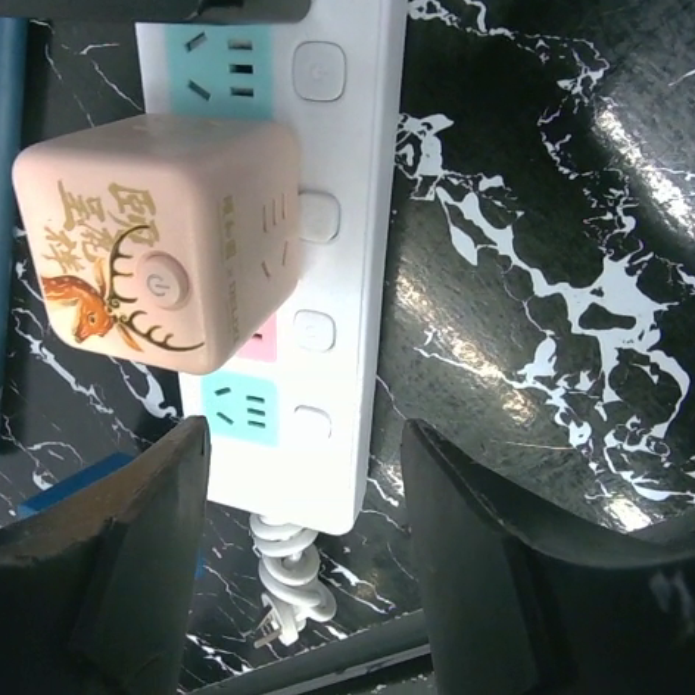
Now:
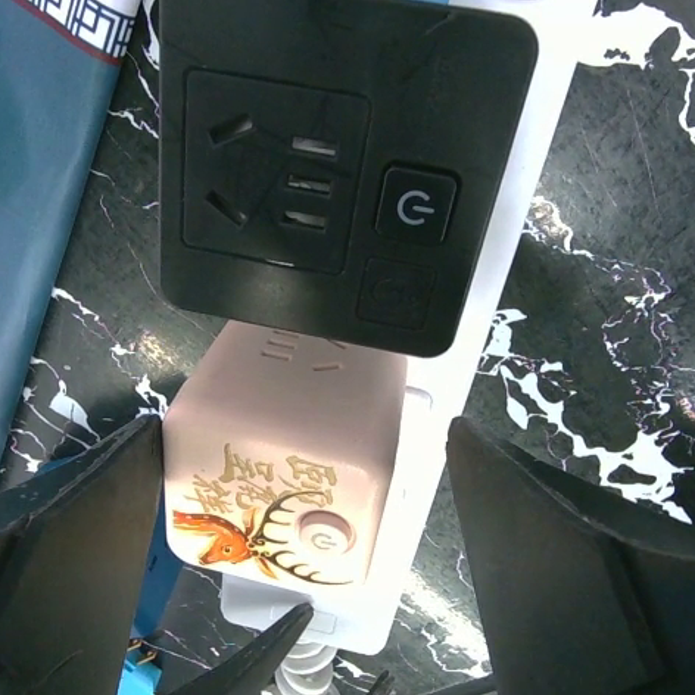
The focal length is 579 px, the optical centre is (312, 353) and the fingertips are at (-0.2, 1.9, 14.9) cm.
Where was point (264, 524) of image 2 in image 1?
[112, 279]
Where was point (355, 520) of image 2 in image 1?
[183, 257]
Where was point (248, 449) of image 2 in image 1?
[77, 184]
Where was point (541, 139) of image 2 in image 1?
out of view
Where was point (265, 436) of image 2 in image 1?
[90, 165]
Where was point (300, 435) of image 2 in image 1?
[120, 162]
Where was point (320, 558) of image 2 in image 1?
[168, 315]
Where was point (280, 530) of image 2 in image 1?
[127, 284]
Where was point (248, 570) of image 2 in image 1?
[116, 344]
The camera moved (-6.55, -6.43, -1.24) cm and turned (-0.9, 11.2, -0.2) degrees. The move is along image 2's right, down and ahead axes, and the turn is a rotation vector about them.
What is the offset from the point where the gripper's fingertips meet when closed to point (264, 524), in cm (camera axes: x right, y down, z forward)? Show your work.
Same point in image 1: (112, 279)
Lens distortion: small
Without the rotation = (112, 279) rotated by (0.9, -11.2, 0.2) degrees = (-26, 261)
Parallax in x = -26 - 264 = -290 px
Pixels from centre = -26 - 312 = -338 px
Depth = (focal length * move right - pixels from centre * move ahead) / parallax = (579 * (-6.55) - (-338) * (-1.24)) / (-290) = (-3792.45 - 419.12) / (-290) = -4211.57 / (-290) = 14.5 cm
Right of the camera = (x - centre x) * depth / focal length = (264 - 312) * 14.5 / 579 = -1.2 cm
Down from the camera = (y - centre y) * depth / focal length = (524 - 353) * 14.5 / 579 = 4.3 cm
Offset = (right, down, depth) - fingertips = (-1.2, 4.3, 14.5) - (-0.2, 1.9, 14.9) = (-1.0, 2.4, -0.4) cm
Between the fingers? maybe
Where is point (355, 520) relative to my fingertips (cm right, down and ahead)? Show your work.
Same point in image 1: (183, 257)
Lens distortion: small
Without the rotation = (183, 257) rotated by (0.9, -11.2, 0.2) degrees = (57, 240)
Parallax in x = 57 - 355 = -298 px
Pixels from centre = 57 - 312 = -255 px
Depth = (focal length * move right - pixels from centre * move ahead) / parallax = (579 * (-6.55) - (-255) * (-1.24)) / (-298) = (-3792.45 - 316.2) / (-298) = -4108.65 / (-298) = 13.8 cm
Right of the camera = (x - centre x) * depth / focal length = (355 - 312) * 13.8 / 579 = 1.0 cm
Down from the camera = (y - centre y) * depth / focal length = (520 - 353) * 13.8 / 579 = 4.0 cm
Offset = (right, down, depth) - fingertips = (1.0, 4.0, 13.8) - (-0.2, 1.9, 14.9) = (1.2, 2.1, -1.1) cm
Between the fingers? yes
